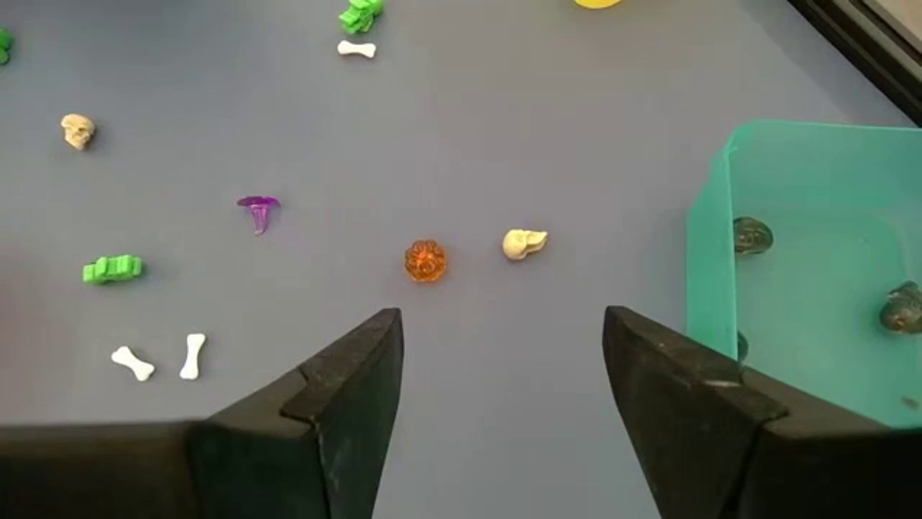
what's the side-to-side gap from the fingers to the beige skull
I need it in cm. right: 2.5cm
Check whether the orange pumpkin sits less than 7.7cm away from the jaw tips. (yes/no) no
What's the forward offset of the beige skull from the fingertips along the tool axis in cm? 14.3cm
What's the fingertip-to-target distance if the target is the teal tray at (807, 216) in cm? 23.3cm
